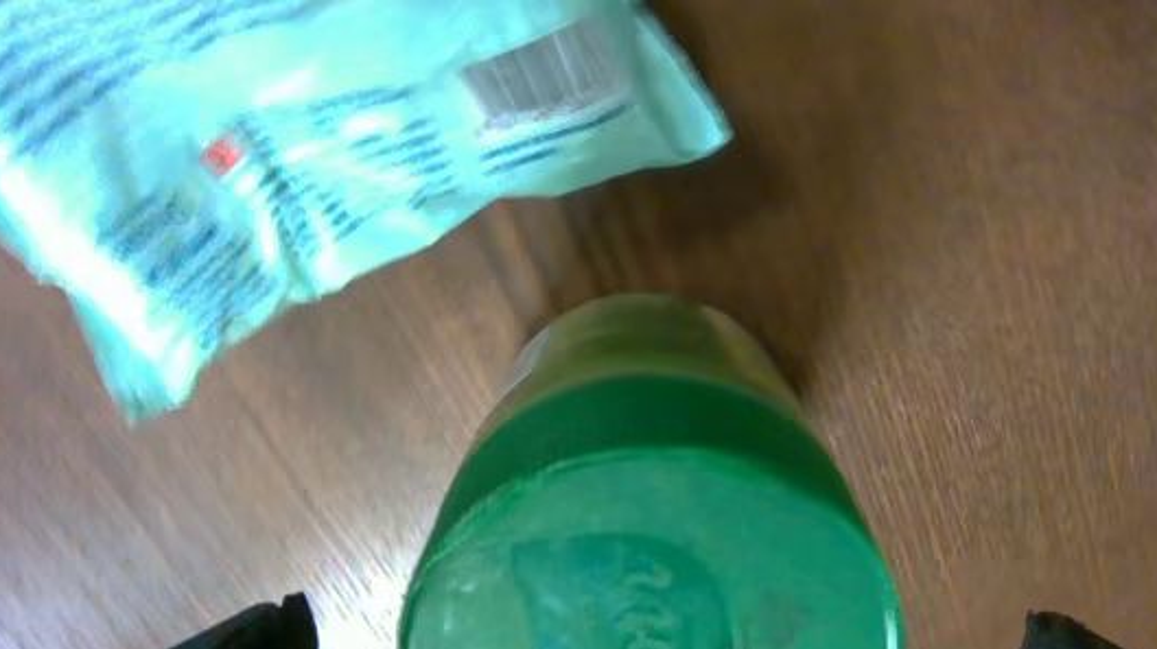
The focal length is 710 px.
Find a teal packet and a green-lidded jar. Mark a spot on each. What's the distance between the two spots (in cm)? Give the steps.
Teal packet: pixel (219, 151), depth: about 11.7 cm
Green-lidded jar: pixel (650, 619), depth: about 8.5 cm
Offset in the image plane: about 9.8 cm
Depth offset = 11.7 - 8.5 = 3.2 cm
Distance = sqrt(offset in the image plane^2 + depth offset^2) = sqrt(9.8^2 + 3.2^2) = 10.3 cm
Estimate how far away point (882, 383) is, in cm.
16.9
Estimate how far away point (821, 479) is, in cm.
8.6
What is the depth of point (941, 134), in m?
0.15
